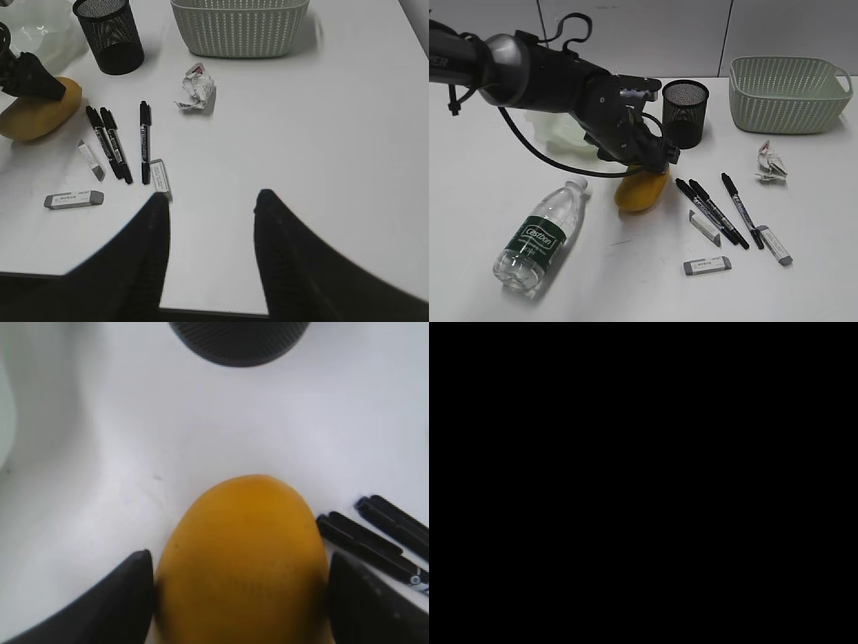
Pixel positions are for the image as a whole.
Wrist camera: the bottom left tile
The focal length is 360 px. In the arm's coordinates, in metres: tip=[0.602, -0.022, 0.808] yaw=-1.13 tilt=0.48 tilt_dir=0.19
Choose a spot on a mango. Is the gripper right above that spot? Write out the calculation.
Mango: at (243, 576)
Going straight down, the gripper lands at: (240, 588)
Offset right in the picture ≈ -0.001 m
Offset up in the picture ≈ 0.007 m
Picture right, in the arm's axes = (cos(yaw), sin(yaw)) = (cos(-1.13), sin(-1.13)) = (0.427, -0.904)
Picture up, in the arm's axes = (-sin(yaw), cos(yaw)) = (0.904, 0.427)
Move = offset right × picture right + offset up × picture up = -0.001 × (0.427, -0.904) + 0.007 × (0.904, 0.427) = (0.006, 0.004) m
Goal = tip + move = (0.602, -0.022) + (0.006, 0.004) = (0.608, -0.018) m
Length of the move = √(0.006² + 0.004²) = 0.007 m
Lined up (within 0.02 m)? 0.007 < 0.02, so yes
